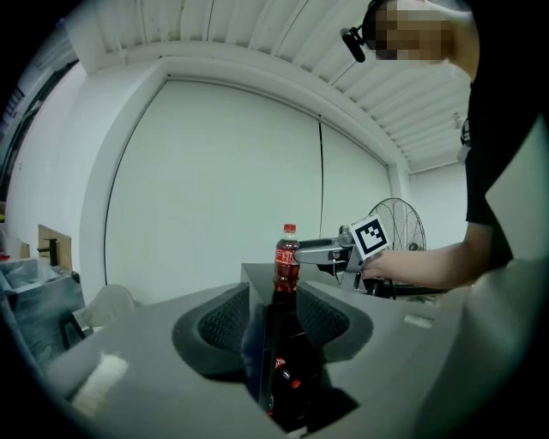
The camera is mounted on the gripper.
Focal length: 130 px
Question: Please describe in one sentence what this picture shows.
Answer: A fisheye view shows a person in a dark shirt using a hand-held gripper bearing a black-and-white square marker beside a bottle of dark drink with a red cap, in a room with pale walls.

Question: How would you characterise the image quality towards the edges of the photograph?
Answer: The edges are strongly distorted and darkened by the wide-angle lens.

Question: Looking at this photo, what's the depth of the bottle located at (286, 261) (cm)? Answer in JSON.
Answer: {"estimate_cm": 27.2}

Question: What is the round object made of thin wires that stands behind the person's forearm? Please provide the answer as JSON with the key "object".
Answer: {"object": "fan"}

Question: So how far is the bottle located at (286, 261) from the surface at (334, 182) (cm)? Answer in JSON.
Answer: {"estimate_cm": 125.9}

